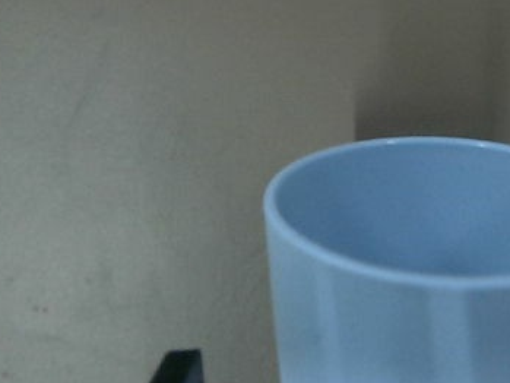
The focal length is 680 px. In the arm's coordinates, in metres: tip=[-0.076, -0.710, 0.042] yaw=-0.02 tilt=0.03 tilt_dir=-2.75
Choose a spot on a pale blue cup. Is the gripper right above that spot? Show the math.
Pale blue cup: at (461, 342)
Where the gripper would land: (405, 362)
Error right in the image ≈ 0.009 m
Error up in the image ≈ 0.022 m
Image right, in the arm's axes = (cos(yaw), sin(yaw)) = (cos(-0.02), sin(-0.02)) = (1.000, -0.020)
Image up, in the arm's axes = (-sin(yaw), cos(yaw)) = (0.020, 1.000)
Move = error right · image right + error up · image up = 0.009 · (1.000, -0.020) + 0.022 · (0.020, 1.000) = (0.009, 0.022) m
New position = tip + move = (-0.076, -0.710) + (0.009, 0.022) = (-0.067, -0.688) m
Length of the move = √(0.009² + 0.022²) = 0.024 m
Lined up (within 0.02 m)? 0.024 ≥ 0.02, so no
